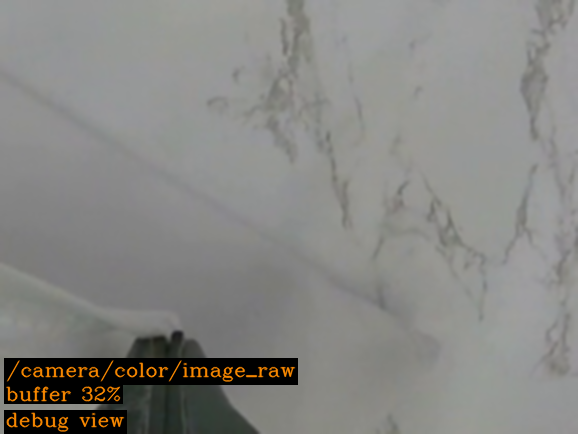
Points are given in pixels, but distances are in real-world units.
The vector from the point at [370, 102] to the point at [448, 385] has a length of 98 millimetres.
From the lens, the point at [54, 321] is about 215 millimetres away.
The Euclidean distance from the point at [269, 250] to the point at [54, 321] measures 71 millimetres.
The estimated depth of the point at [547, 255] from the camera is 299 millimetres.
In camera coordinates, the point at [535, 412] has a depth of 292 millimetres.
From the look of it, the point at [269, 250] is 253 millimetres from the camera.
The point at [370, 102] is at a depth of 273 millimetres.
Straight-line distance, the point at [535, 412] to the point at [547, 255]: 55 millimetres.
